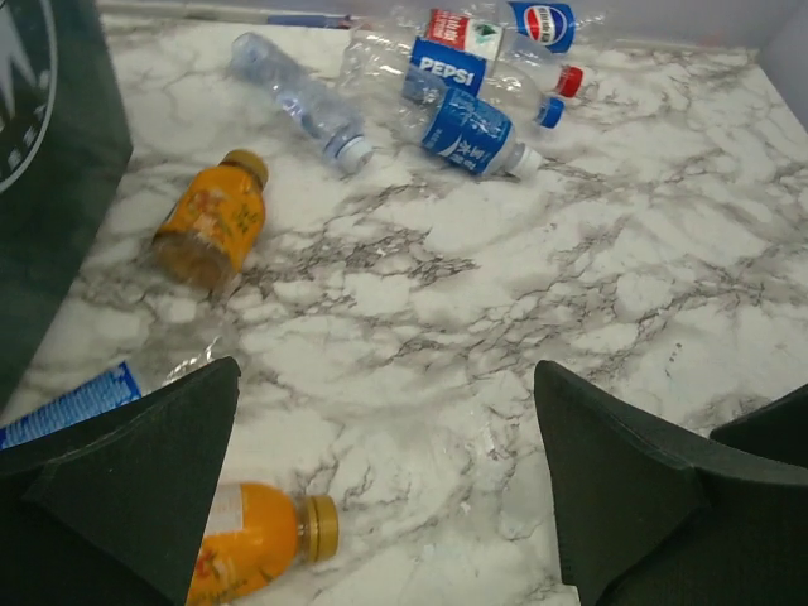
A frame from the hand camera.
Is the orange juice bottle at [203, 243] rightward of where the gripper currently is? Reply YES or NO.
NO.
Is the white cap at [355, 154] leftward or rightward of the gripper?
Left.
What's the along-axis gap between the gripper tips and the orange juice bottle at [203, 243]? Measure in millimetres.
176 mm.
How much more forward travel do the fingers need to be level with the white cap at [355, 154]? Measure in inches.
12.4 in.
